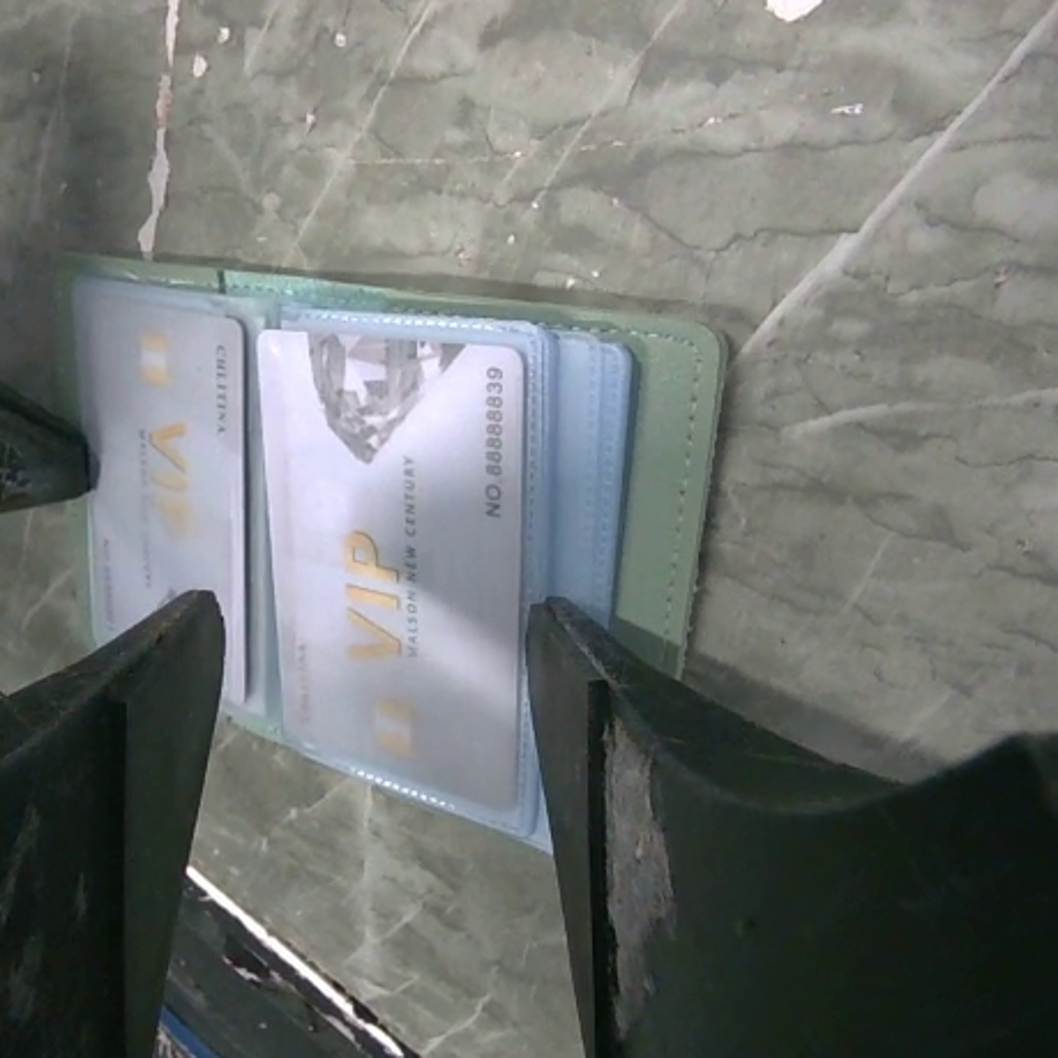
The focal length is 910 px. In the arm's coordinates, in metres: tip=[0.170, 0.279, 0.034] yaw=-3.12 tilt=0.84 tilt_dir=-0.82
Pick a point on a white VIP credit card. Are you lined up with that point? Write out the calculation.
White VIP credit card: at (395, 439)
Spot straight below the gripper: (456, 572)
Error right in the image ≈ -0.013 m
Error up in the image ≈ 0.023 m
Image right, in the arm's axes = (cos(yaw), sin(yaw)) = (cos(-3.12), sin(-3.12)) = (-1.000, -0.022)
Image up, in the arm's axes = (-sin(yaw), cos(yaw)) = (0.022, -1.000)
Move = error right × image right + error up × image up = -0.013 × (-1.000, -0.022) + 0.023 × (0.022, -1.000) = (0.014, -0.023) m
New position = tip + move = (0.170, 0.279) + (0.014, -0.023) = (0.184, 0.256) m
Distance to move = √(0.014² + (-0.023)²) = 0.027 m
Lined up (within 0.02 m)? 0.027 ≥ 0.02, so no
